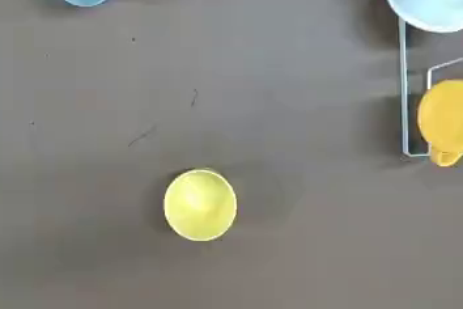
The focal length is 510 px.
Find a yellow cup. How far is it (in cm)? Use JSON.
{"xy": [199, 204], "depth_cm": 59.5}
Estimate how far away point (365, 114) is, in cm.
59.6
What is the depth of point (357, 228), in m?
0.616
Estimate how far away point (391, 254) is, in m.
0.620
